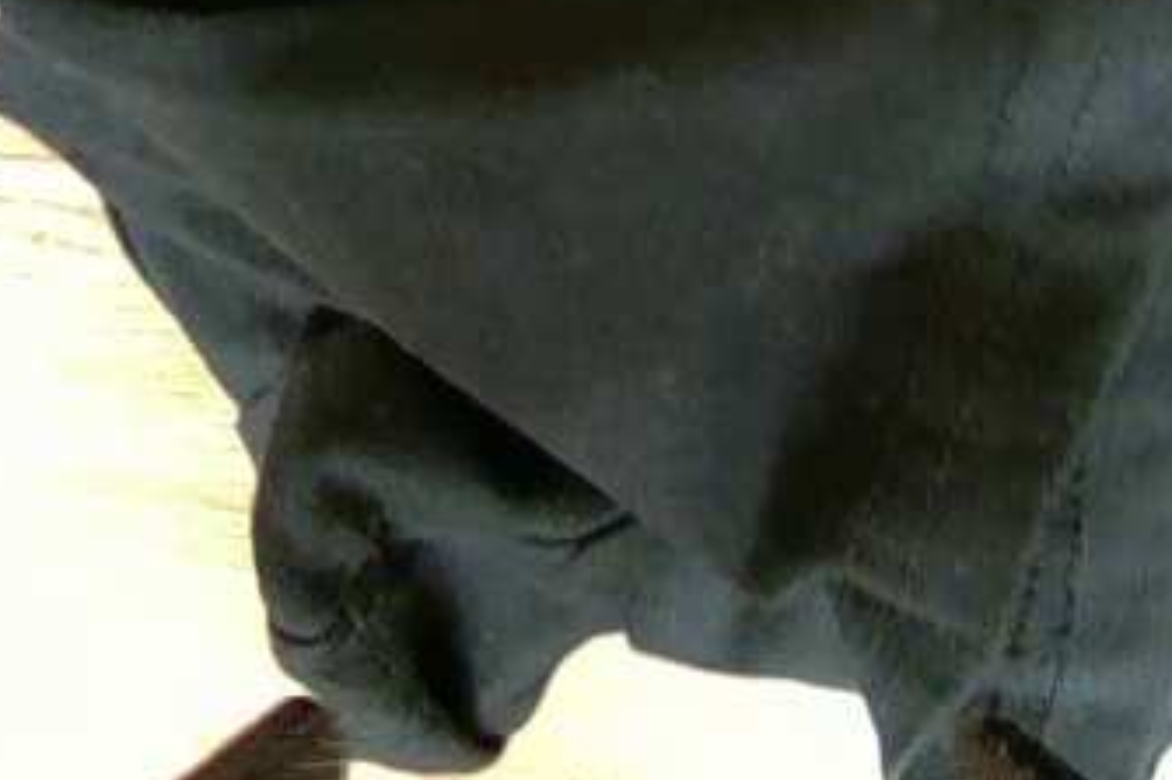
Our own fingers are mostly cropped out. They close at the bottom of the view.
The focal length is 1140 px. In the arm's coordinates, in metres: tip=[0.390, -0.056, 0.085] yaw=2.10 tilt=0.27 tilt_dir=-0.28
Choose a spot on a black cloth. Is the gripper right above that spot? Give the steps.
Black cloth: at (932, 194)
Where the gripper would land: (745, 325)
Gap right in the picture: about 0.021 m
Gap up in the picture: about 0.020 m
Picture right, in the arm's axes = (cos(yaw), sin(yaw)) = (cos(2.10), sin(2.10)) = (-0.505, 0.863)
Picture up, in the arm's axes = (-sin(yaw), cos(yaw)) = (-0.863, -0.505)
Move = gap right * picture right + gap up * picture up = 0.021 * (-0.505, 0.863) + 0.020 * (-0.863, -0.505) = (-0.028, 0.008) m
Target = tip + move = (0.390, -0.056) + (-0.028, 0.008) = (0.362, -0.048) m
Length of the move = sqrt((-0.028)^2 + 0.008^2) = 0.029 m
Lined up (within 0.02 m)? 0.029 >= 0.02, so no
